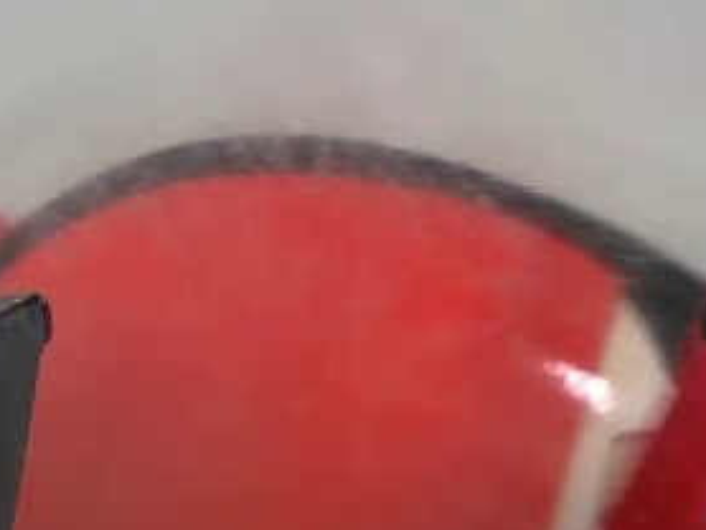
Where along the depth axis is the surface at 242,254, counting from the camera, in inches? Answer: Around 10.3 inches.
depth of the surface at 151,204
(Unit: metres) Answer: Its depth is about 0.274 metres.
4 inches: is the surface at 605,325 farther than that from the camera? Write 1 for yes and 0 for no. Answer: 1
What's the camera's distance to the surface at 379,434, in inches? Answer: The depth is 8.7 inches.
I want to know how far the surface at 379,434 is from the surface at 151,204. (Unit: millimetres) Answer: Looks like 98 millimetres.
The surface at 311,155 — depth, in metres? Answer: Roughly 0.293 metres from the viewpoint.
